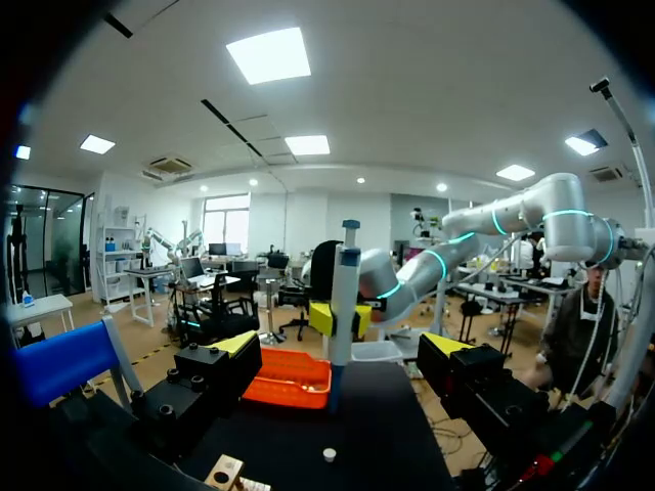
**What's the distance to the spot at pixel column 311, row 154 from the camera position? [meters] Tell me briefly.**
Approximately 3.34 m.

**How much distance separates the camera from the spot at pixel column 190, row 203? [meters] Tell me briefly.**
It's 5.23 m away.

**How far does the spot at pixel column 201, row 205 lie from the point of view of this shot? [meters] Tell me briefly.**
It's roughly 5.39 m from the lens.

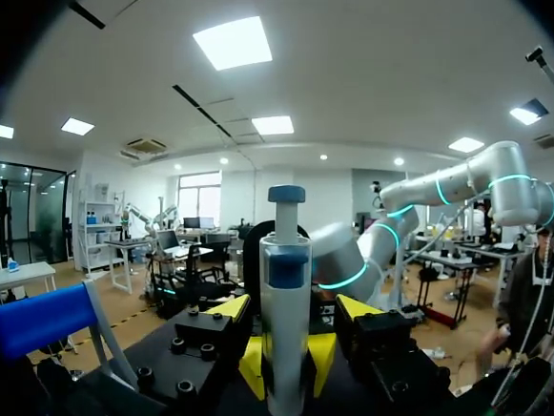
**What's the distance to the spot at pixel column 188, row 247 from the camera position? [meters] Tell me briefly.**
Approximately 2.27 m.

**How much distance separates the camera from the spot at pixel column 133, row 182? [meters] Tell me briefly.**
It's 4.32 m away.

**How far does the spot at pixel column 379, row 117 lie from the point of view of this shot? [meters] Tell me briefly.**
It's roughly 2.56 m from the lens.

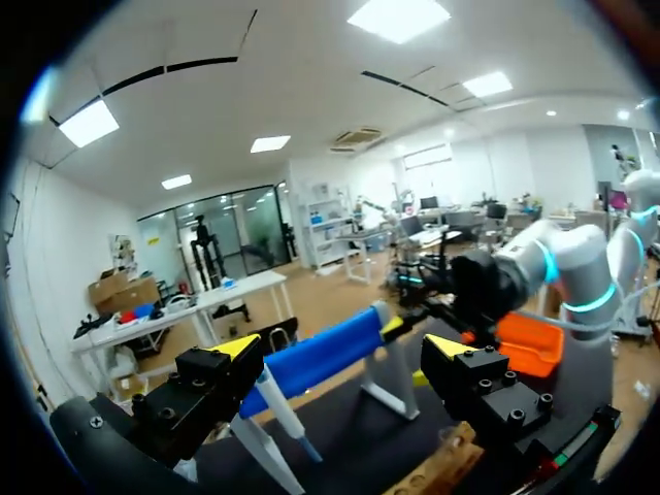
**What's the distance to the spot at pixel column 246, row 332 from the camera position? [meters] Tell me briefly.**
Approximately 2.48 m.

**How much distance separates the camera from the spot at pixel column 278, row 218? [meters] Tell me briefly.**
It's 5.90 m away.

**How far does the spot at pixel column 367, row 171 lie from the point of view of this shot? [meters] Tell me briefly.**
It's roughly 5.57 m from the lens.

